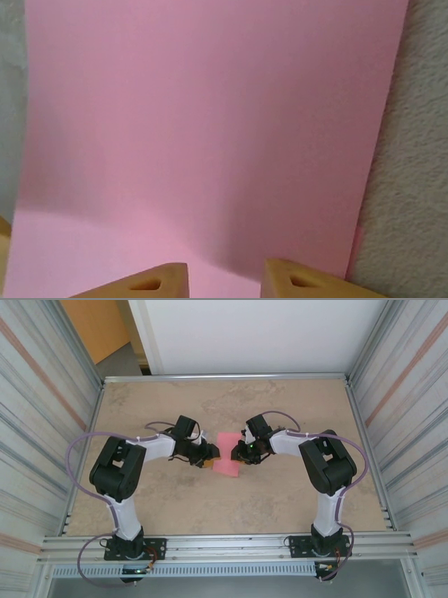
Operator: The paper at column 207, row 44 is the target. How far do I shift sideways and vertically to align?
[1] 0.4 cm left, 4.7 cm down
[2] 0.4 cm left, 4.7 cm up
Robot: 2
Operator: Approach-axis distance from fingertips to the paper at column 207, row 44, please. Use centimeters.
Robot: 1.4 cm
